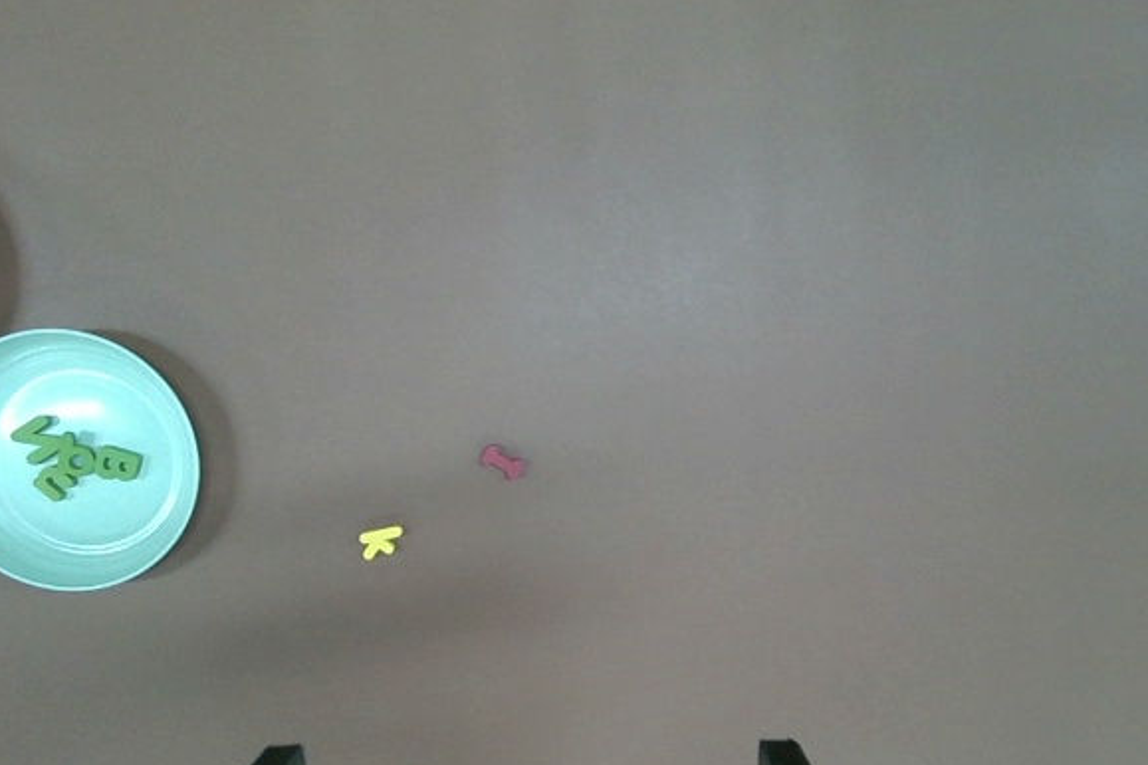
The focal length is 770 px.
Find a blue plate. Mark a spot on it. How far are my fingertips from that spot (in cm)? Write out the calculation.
Where the fingertips would meet: pixel (535, 754), depth ≈ 16.4 cm
Blue plate: pixel (76, 502), depth ≈ 59.3 cm
Ahead = object depth − fingertip depth = 59.3 − 16.4 = 42.9 cm
Right of the fingertips ≈ -38.6 cm
Down from the fingertips ≈ -3.8 cm
Straight-line distance = √(ahead² + right² + down²) = √(42.9² + (-38.6)² + (-3.8)²) = 57.8 cm
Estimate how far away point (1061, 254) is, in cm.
60.7
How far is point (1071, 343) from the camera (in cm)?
61.9
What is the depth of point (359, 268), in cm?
58.2
